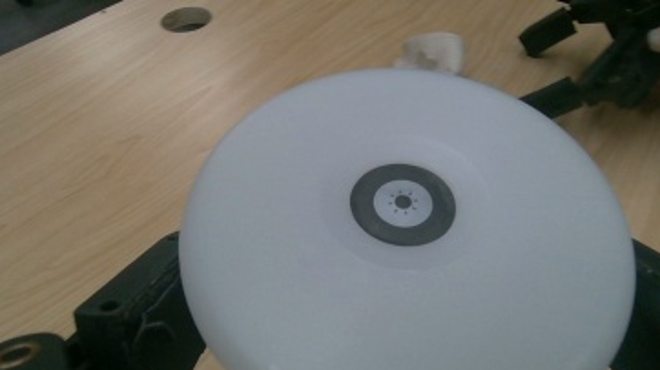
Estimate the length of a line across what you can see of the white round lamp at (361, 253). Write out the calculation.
Physical size ~ 7.5 cm
Endpoints: (181, 253), (631, 253)
Size in the image = 631 - 181 = 450 px
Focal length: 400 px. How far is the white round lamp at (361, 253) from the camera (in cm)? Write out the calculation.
Distance from the camera = focal length * physical size / size in the image = 400 * 7.5 / 450 = 6.7 cm
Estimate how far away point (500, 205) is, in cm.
6.8
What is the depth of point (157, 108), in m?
0.310
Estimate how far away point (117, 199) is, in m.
0.256
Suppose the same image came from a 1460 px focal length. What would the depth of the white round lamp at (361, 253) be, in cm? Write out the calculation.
Distance from the camera = focal length * physical size / size in the image = 1460 * 7.5 / 450 = 24.3 cm
